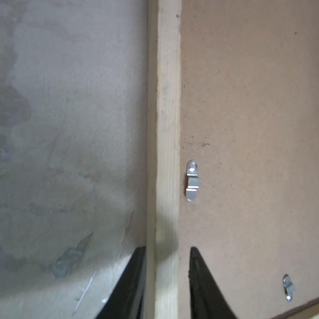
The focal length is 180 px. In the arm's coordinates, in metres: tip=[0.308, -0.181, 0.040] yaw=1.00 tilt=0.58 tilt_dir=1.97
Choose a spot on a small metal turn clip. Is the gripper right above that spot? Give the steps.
Small metal turn clip: pixel (192, 181)
Spot straight below the gripper: (159, 250)
Gap right in the image ≈ 0.029 m
Gap up in the image ≈ 0.034 m
Image right, in the arm's axes = (cos(yaw), sin(yaw)) = (cos(1.00), sin(1.00)) = (0.540, 0.841)
Image up, in the arm's axes = (-sin(yaw), cos(yaw)) = (-0.841, 0.540)
Move = gap right * image right + gap up * image up = 0.029 * (0.540, 0.841) + 0.034 * (-0.841, 0.540) = (-0.013, 0.043) m
Target = tip + move = (0.308, -0.181) + (-0.013, 0.043) = (0.295, -0.138) m
Length of the move = sqrt((-0.013)^2 + 0.043^2) = 0.045 m
Lined up (within 0.02 m)? 0.045 >= 0.02, so no
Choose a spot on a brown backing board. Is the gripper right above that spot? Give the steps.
Brown backing board: pixel (295, 125)
Spot straight below the gripper: (159, 250)
Gap right in the image ≈ 0.131 m
Gap up in the image ≈ 0.076 m
Image right, in the arm's axes = (cos(yaw), sin(yaw)) = (cos(1.00), sin(1.00)) = (0.540, 0.841)
Image up, in the arm's axes = (-sin(yaw), cos(yaw)) = (-0.841, 0.540)
Move = gap right * image right + gap up * image up = 0.131 * (0.540, 0.841) + 0.076 * (-0.841, 0.540) = (0.007, 0.151) m
Target = tip + move = (0.308, -0.181) + (0.007, 0.151) = (0.315, -0.030) m
Length of the move = sqrt(0.007^2 + 0.151^2) = 0.151 m
Lined up (within 0.02 m)? 0.151 >= 0.02, so no
